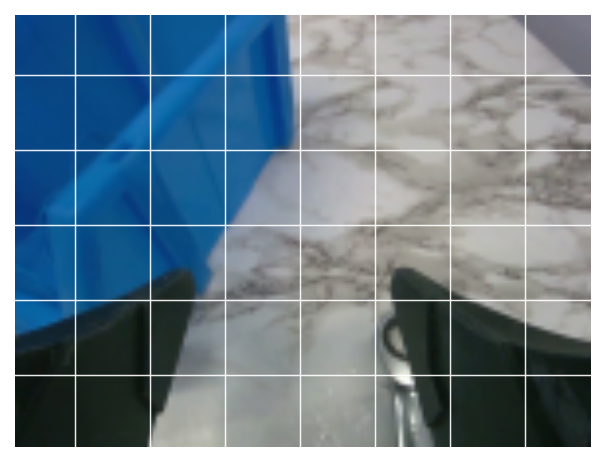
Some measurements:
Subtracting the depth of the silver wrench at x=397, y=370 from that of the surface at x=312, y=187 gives 85 mm.
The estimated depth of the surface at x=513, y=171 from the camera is 265 mm.
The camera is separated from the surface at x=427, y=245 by 231 mm.
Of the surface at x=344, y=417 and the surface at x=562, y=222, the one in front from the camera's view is the surface at x=344, y=417.
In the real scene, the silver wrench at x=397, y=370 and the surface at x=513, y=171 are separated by 182 mm, point to point.
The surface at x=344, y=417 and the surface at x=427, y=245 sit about 117 mm from each other.
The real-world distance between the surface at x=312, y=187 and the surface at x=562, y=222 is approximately 174 mm.
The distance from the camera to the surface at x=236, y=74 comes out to 192 mm.
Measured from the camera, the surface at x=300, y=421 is 177 mm away.
